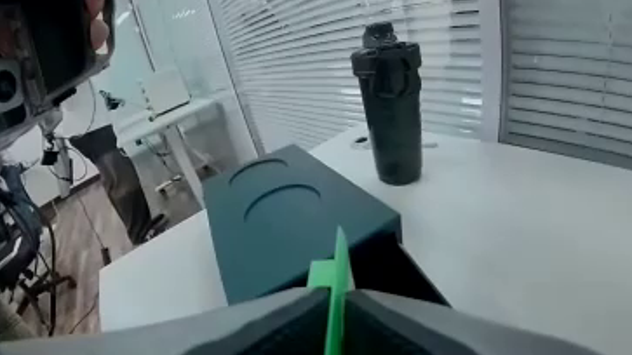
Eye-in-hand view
how wide would u say the black tumbler is
Use cm. Just the number.

7.4

how long the black tumbler is, in cm? Just the number.

22.0

Please determine how far apart the black tumbler located at (394, 110) and the dark green box-shaped container located at (293, 218) are. Use cm. Just the number.

18.2

Which is the closer of the two, the dark green box-shaped container or the black tumbler?

dark green box-shaped container

